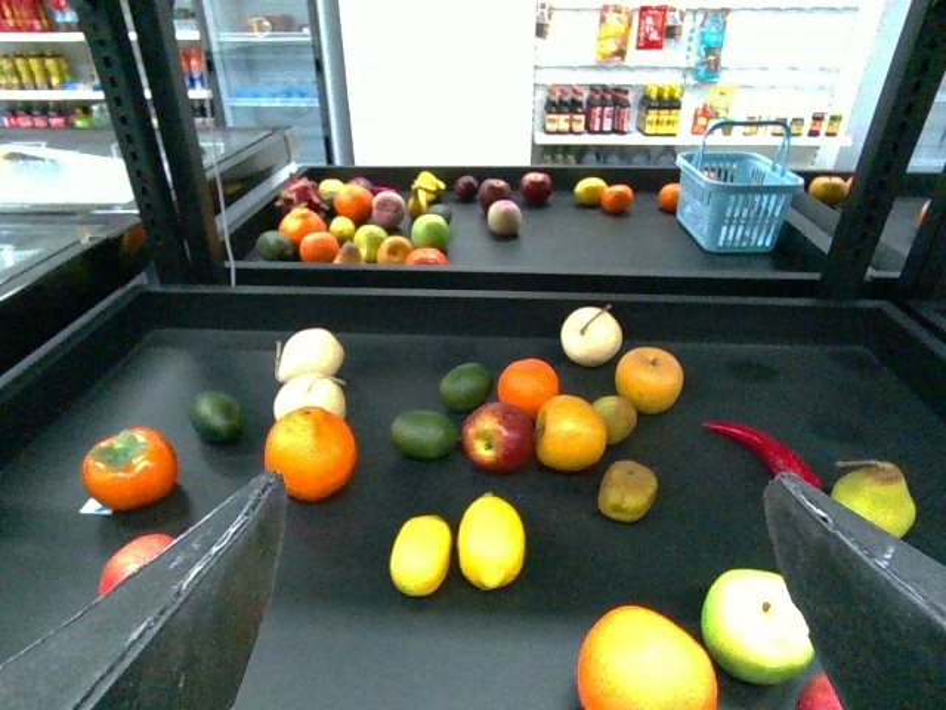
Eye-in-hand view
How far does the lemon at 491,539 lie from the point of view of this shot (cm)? 54.0 cm
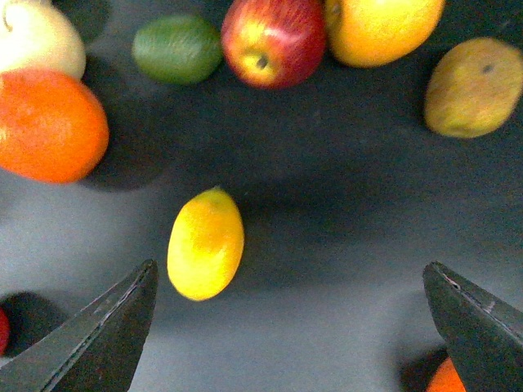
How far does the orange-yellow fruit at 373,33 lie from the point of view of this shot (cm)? 23.7 cm
